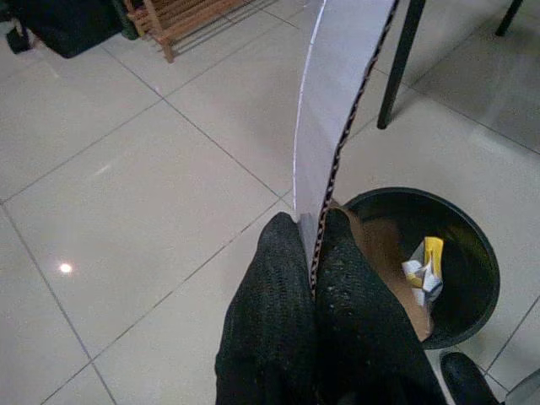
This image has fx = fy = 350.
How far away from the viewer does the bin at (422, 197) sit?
0.550 m or so.
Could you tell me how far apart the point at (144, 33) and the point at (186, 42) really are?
Approximately 0.160 m.
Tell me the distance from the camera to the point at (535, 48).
It's roughly 1.015 m from the lens.
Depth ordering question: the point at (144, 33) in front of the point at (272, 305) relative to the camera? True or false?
false
